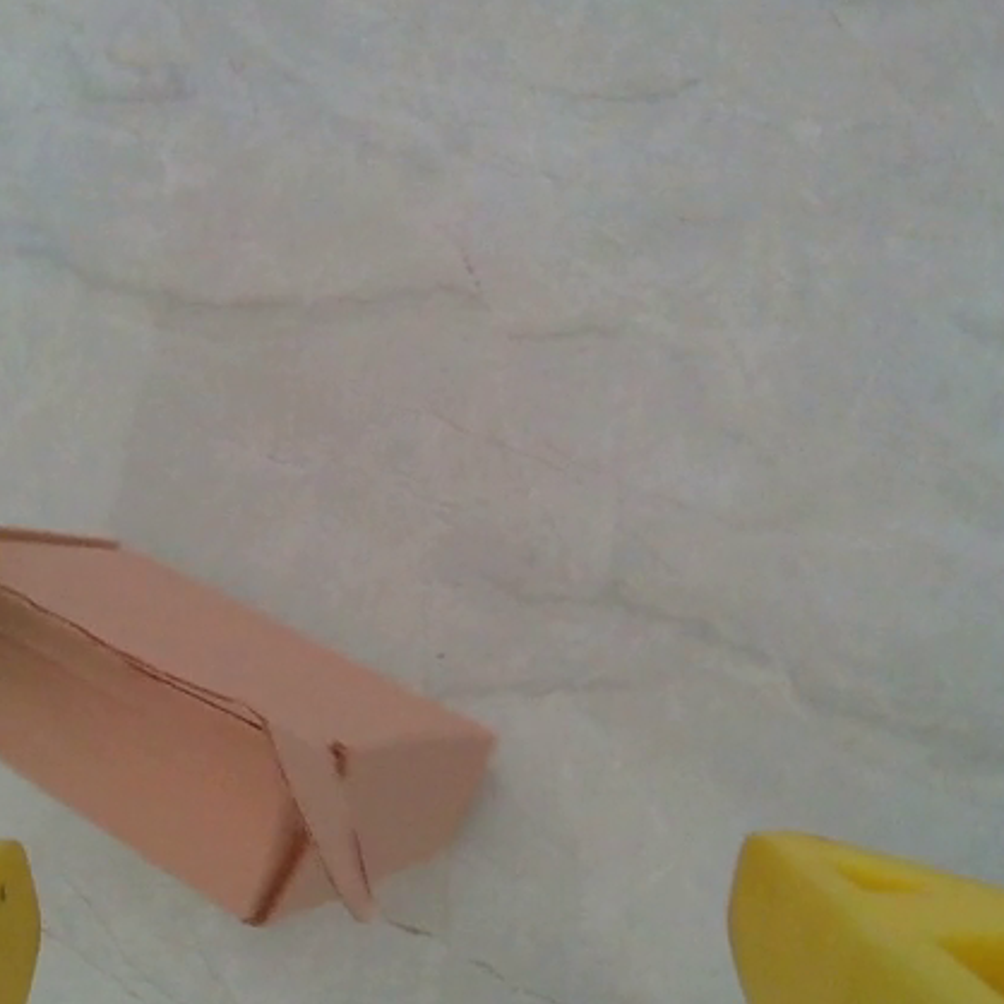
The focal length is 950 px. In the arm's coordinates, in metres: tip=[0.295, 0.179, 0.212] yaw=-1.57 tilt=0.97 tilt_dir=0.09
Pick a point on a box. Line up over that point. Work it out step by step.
Box: at (162, 700)
Going straight down, the gripper lands at: (478, 996)
Error right in the picture ≈ -0.057 m
Error up in the picture ≈ 0.051 m
Picture right, in the arm's axes = (cos(yaw), sin(yaw)) = (cos(-1.57), sin(-1.57)) = (0.001, -1.000)
Picture up, in the arm's axes = (-sin(yaw), cos(yaw)) = (1.000, 0.001)
Move = error right * picture right + error up * picture up = -0.057 * (0.001, -1.000) + 0.051 * (1.000, 0.001) = (0.051, 0.057) m
Target = tip + move = (0.295, 0.179) + (0.051, 0.057) = (0.346, 0.236) m
Length of the move = sqrt(0.051^2 + 0.057^2) = 0.076 m
Already lined up (within 0.02 m)? 0.076 >= 0.02, so no
